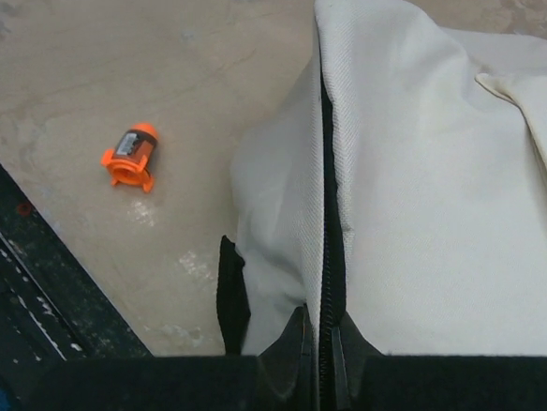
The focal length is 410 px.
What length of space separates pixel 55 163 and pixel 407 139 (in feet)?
0.854

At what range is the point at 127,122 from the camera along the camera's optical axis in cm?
34.4

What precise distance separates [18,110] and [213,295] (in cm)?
21.5

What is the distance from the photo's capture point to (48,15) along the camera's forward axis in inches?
15.26

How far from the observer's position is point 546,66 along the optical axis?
0.323 metres

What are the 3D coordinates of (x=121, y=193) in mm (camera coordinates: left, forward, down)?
(111, 317, -8)

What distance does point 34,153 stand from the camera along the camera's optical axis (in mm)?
330

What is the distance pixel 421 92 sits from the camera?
0.218 meters

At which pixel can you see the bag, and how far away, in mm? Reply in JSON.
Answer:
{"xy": [450, 199], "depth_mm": 201}

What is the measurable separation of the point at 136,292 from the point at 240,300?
0.328 ft

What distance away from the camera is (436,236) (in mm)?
193

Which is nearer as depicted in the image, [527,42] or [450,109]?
[450,109]

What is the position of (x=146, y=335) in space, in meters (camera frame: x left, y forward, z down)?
(0.081, 0.275, 0.085)

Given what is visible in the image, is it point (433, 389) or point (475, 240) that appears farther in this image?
point (475, 240)

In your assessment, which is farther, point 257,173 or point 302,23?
point 302,23

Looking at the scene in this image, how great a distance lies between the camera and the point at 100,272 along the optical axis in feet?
0.960

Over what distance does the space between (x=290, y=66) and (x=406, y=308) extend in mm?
266

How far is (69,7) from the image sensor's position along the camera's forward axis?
0.393m
